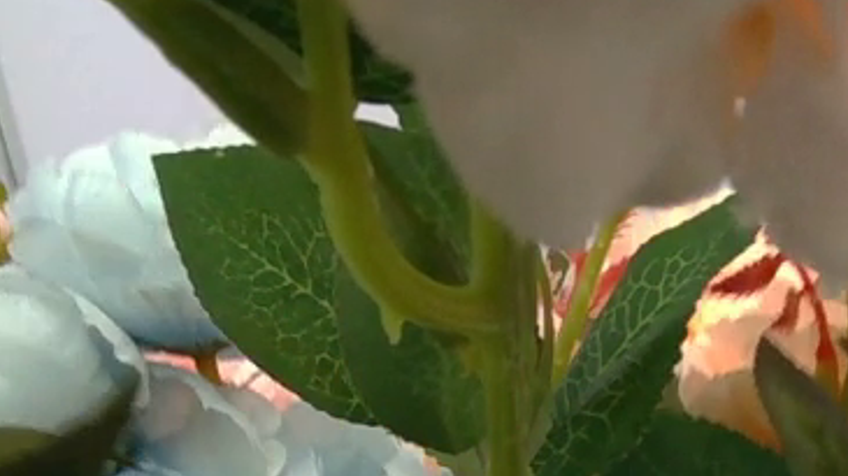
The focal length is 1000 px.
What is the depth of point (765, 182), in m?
0.07
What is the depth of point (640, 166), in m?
0.07
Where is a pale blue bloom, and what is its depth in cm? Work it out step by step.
Position in the image: (87, 205)
Edge pixels: (83, 150), (124, 328)
Size in pixels = sqrt((124 - 83)**2 + (328 - 150)**2) = 183 px
Actual size ~ 3.0 cm
Depth = focal length * actual size / size in pixels = 1000 * 3.0 / 183 = 16.4 cm
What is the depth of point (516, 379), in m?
0.10
